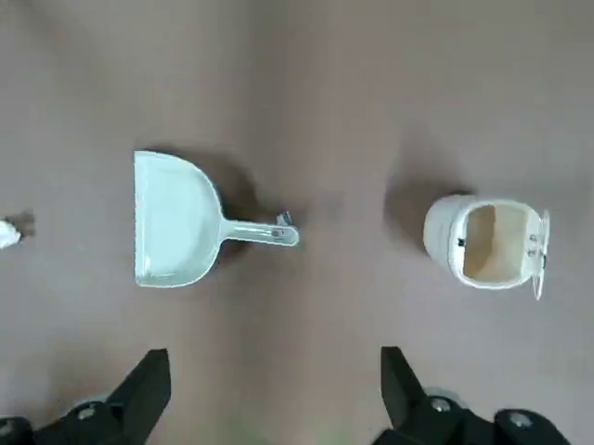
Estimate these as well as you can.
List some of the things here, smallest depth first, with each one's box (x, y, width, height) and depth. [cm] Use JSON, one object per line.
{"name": "crumpled white paper", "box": [0, 221, 21, 27], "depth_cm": 60.4}
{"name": "small white trash bin", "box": [423, 195, 126, 104], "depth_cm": 60.6}
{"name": "white dustpan", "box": [135, 151, 164, 136], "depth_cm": 63.0}

